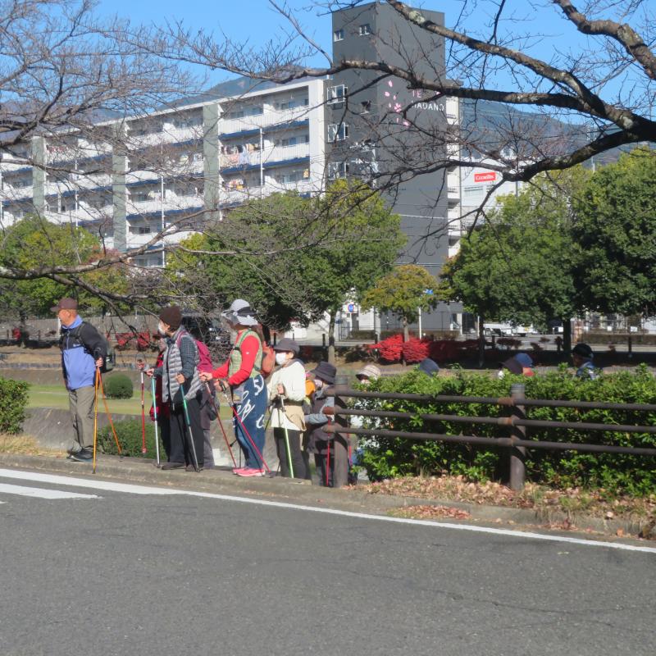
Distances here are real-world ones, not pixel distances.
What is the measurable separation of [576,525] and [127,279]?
950 centimetres

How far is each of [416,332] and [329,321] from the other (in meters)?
11.6

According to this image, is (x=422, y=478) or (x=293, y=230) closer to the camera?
(x=422, y=478)

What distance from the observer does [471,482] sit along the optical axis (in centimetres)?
945

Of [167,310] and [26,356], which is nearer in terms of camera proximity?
[167,310]

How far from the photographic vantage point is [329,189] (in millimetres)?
11562

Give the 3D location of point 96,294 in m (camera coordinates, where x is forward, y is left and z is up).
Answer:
(15.84, 3.78, 0.54)

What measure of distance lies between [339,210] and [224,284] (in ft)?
18.7

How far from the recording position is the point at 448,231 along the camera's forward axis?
41.0ft

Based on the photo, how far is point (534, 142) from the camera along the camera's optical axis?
35.1 ft

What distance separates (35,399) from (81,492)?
104 feet

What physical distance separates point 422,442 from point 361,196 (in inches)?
128

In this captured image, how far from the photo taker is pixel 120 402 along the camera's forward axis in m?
43.0

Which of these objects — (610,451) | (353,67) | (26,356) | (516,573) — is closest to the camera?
(516,573)

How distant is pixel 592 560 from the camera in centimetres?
671

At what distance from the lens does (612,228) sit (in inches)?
1853

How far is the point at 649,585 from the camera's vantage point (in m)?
6.00

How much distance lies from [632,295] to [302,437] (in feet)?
127

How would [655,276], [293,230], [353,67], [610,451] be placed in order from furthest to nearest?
[655,276], [293,230], [353,67], [610,451]

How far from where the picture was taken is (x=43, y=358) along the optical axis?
65.1 m

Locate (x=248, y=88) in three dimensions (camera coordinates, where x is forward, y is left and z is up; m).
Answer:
(11.18, 0.92, 2.76)

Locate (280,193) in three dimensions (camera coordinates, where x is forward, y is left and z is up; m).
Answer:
(14.31, 0.70, 1.99)

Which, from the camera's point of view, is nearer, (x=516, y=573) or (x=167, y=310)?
(x=516, y=573)
